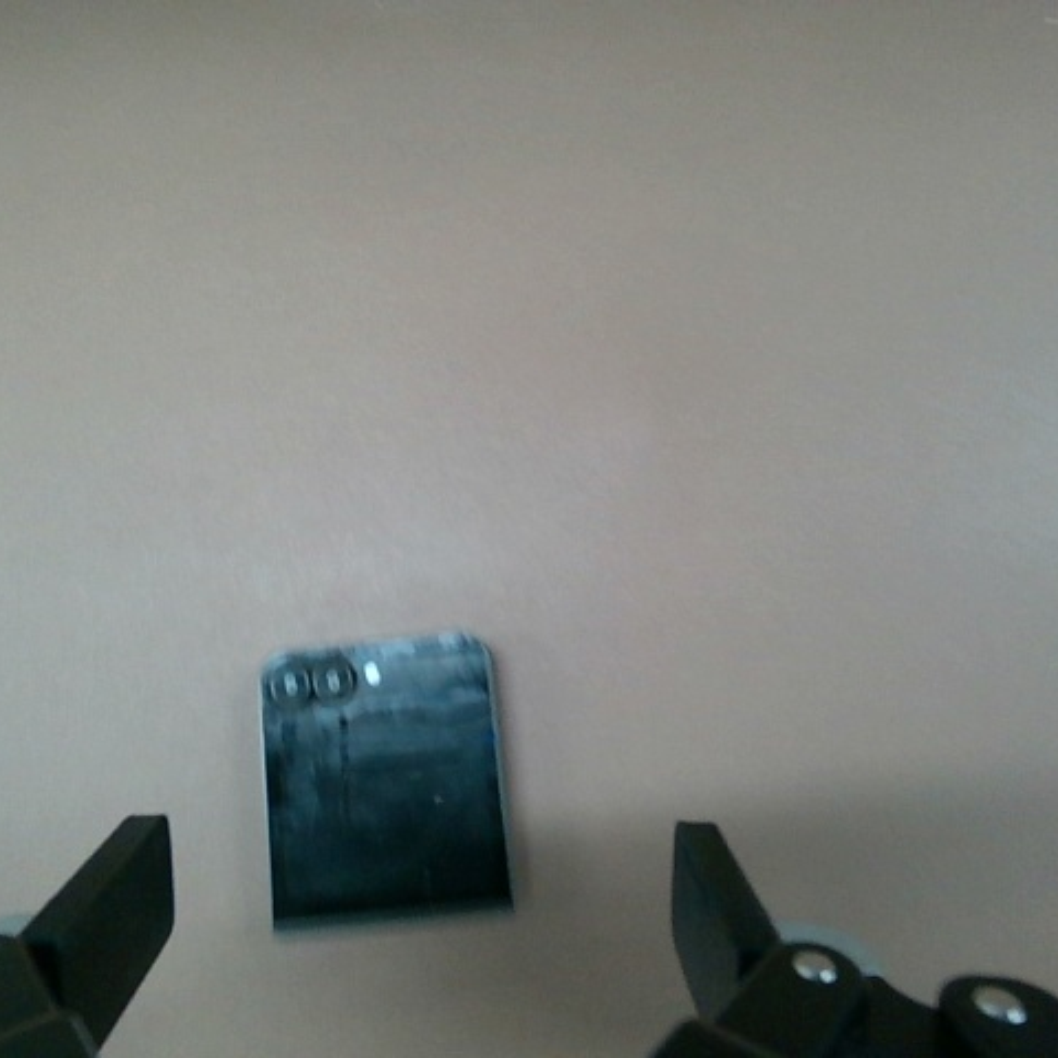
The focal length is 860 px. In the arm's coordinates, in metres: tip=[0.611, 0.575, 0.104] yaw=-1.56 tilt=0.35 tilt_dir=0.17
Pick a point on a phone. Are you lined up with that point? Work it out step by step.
Phone: at (384, 787)
Going straight down, the gripper lands at: (468, 801)
Error right in the picture ≈ -0.026 m
Error up in the picture ≈ 0.004 m
Picture right, in the arm's axes = (cos(yaw), sin(yaw)) = (cos(-1.56), sin(-1.56)) = (0.011, -1.000)
Picture up, in the arm's axes = (-sin(yaw), cos(yaw)) = (1.000, 0.011)
Move = error right * picture right + error up * picture up = -0.026 * (0.011, -1.000) + 0.004 * (1.000, 0.011) = (0.004, 0.026) m
Goal = tip + move = (0.611, 0.575) + (0.004, 0.026) = (0.615, 0.601) m
Distance to move = sqrt(0.004^2 + 0.026^2) = 0.026 m
Lined up (within 0.02 m)? 0.026 >= 0.02, so no
